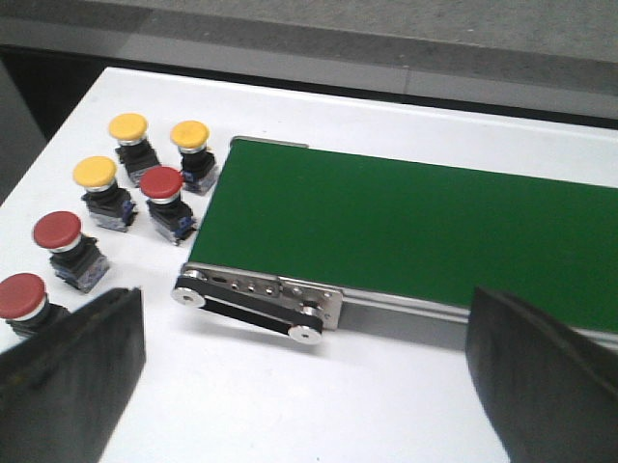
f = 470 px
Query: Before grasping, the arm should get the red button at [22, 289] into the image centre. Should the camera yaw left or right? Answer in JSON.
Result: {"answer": "left"}
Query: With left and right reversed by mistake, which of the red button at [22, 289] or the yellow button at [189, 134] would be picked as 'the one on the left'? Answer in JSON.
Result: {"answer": "the yellow button"}
